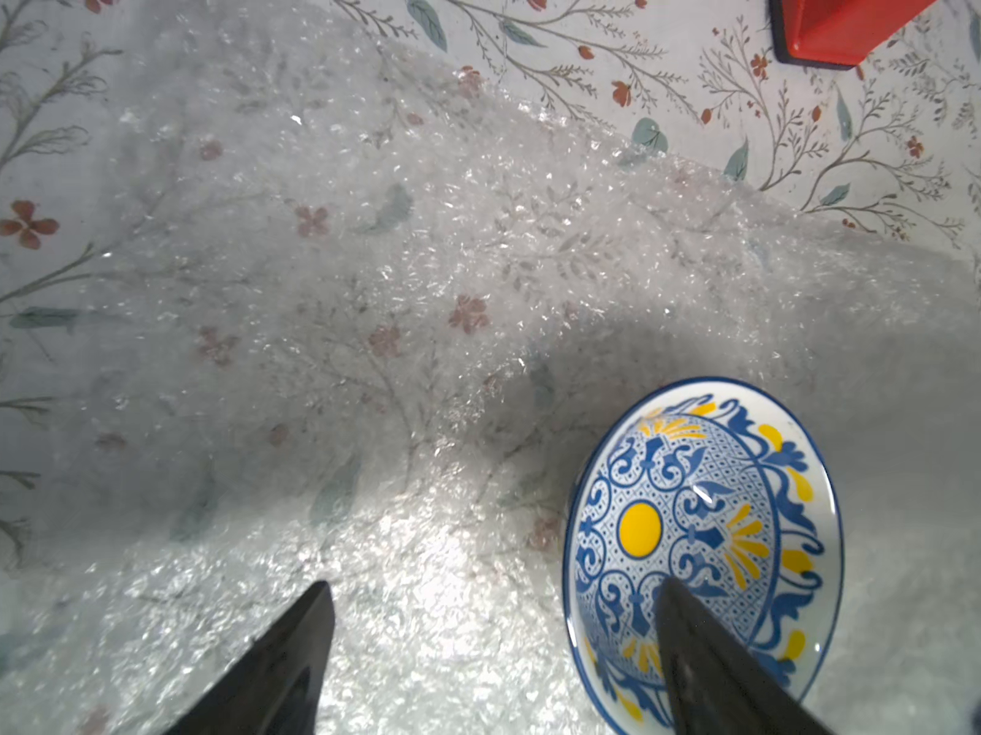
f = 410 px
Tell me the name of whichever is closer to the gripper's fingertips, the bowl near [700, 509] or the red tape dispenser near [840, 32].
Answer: The bowl
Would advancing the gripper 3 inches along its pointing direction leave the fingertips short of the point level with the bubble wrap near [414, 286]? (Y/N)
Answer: Y
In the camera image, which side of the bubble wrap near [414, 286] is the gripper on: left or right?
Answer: Right
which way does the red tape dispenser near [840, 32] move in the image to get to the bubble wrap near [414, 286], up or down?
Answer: Down
